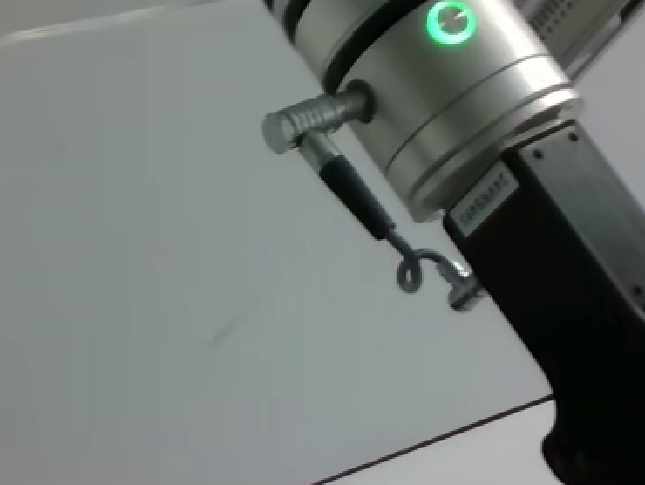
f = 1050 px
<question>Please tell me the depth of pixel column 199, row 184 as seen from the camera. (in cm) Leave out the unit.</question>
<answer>71.7</answer>
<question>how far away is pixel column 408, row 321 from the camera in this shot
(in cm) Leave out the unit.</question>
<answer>84.2</answer>
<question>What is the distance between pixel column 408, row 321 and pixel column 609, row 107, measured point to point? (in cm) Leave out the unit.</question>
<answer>22.5</answer>
